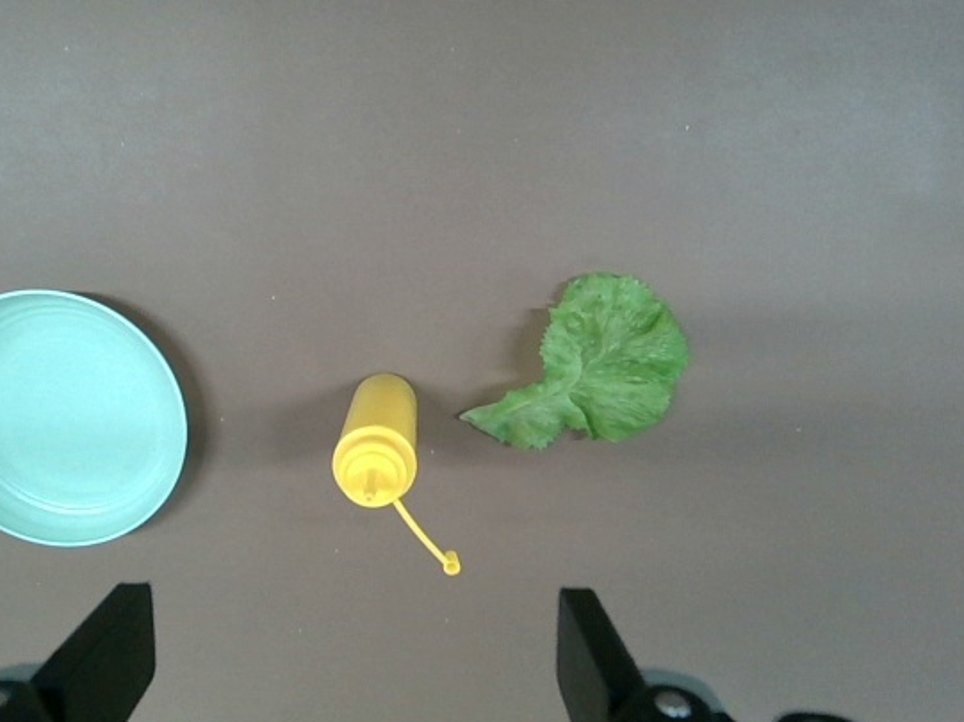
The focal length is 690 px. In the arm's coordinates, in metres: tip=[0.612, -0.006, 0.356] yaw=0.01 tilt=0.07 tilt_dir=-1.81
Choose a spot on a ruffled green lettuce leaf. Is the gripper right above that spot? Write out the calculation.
Ruffled green lettuce leaf: pixel (588, 364)
Where the gripper would land: (396, 343)
Error right in the image: about 0.140 m
Error up in the image: about -0.014 m
Image right, in the arm's axes = (cos(yaw), sin(yaw)) = (cos(0.01), sin(0.01)) = (1.000, 0.010)
Image up, in the arm's axes = (-sin(yaw), cos(yaw)) = (-0.010, 1.000)
Move = error right * image right + error up * image up = 0.140 * (1.000, 0.010) + (-0.014) * (-0.010, 1.000) = (0.140, -0.013) m
Goal = tip + move = (0.612, -0.006) + (0.140, -0.013) = (0.752, -0.019) m
Length of the move = sqrt(0.140^2 + (-0.013)^2) = 0.141 m
Lined up (within 0.02 m)? 0.141 >= 0.02, so no
